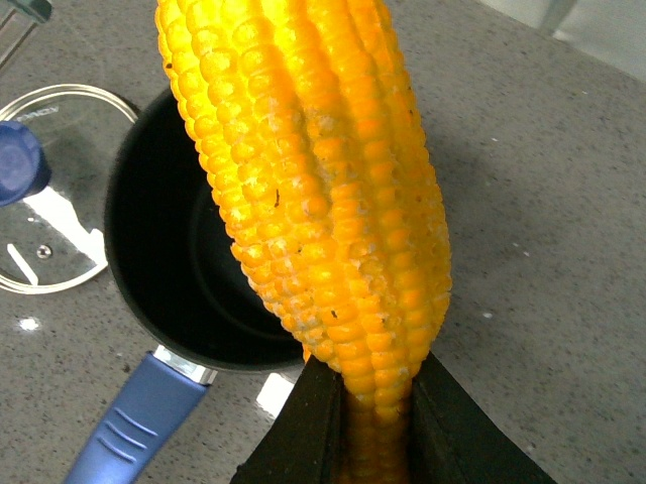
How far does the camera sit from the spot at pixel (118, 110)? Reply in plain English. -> Approximately 32.0 cm.
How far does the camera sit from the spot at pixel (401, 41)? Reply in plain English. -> Approximately 30.0 cm.
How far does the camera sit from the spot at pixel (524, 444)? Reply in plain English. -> Approximately 24.1 cm.
